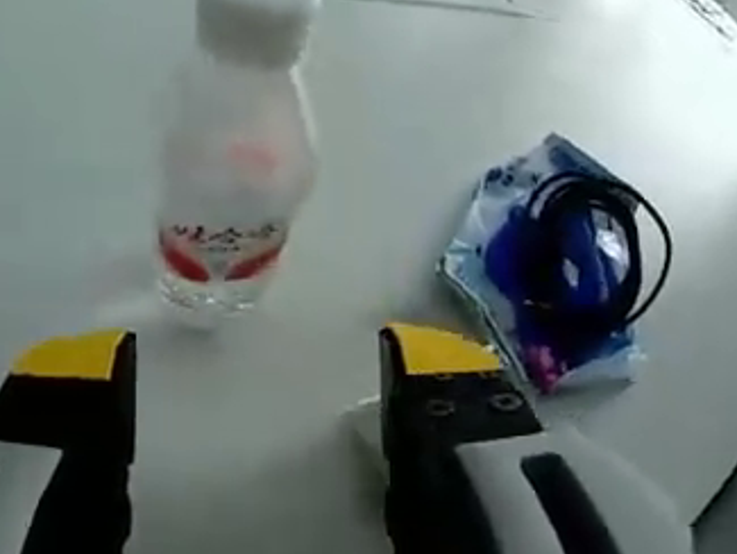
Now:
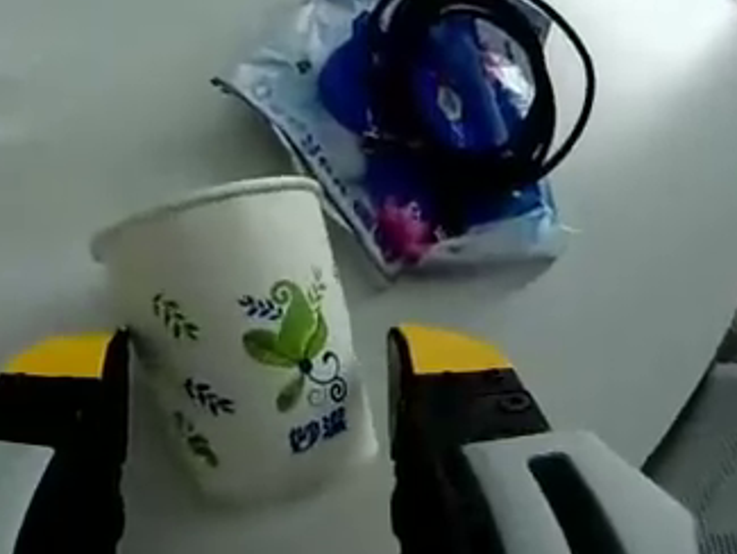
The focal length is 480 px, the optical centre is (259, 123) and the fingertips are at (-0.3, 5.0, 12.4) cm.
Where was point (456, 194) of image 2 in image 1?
[573, 338]
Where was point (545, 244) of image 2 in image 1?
[628, 370]
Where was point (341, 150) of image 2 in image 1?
[503, 312]
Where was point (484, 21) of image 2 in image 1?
[598, 210]
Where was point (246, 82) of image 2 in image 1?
[452, 269]
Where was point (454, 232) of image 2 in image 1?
[572, 366]
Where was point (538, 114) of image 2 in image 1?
[630, 281]
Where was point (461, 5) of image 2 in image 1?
[585, 200]
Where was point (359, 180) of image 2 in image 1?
[513, 332]
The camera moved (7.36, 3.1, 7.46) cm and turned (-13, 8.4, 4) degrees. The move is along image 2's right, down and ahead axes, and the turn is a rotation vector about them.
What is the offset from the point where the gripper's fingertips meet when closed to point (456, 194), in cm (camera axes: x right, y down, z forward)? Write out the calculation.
Match in image 1: (573, 338)
Lens distortion: too large to triangulate
Depth ≈ 18.7 cm
Right of the camera ≈ 8.3 cm
Down from the camera ≈ 3.0 cm
Offset = (right, down, depth) - fingertips = (8.3, 3.0, 18.7) - (-0.3, 5.0, 12.4) = (8.6, -2.0, 6.3) cm
Would closing now pinch that exact spot? no
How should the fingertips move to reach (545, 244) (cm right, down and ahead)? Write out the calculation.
Match in image 1: (628, 370)
Lens distortion: too large to triangulate
Depth ≈ 18.3 cm
Right of the camera ≈ 12.9 cm
Down from the camera ≈ 5.4 cm
Offset = (right, down, depth) - fingertips = (12.9, 5.4, 18.3) - (-0.3, 5.0, 12.4) = (13.2, 0.4, 5.9) cm
Would closing now pinch that exact spot? no
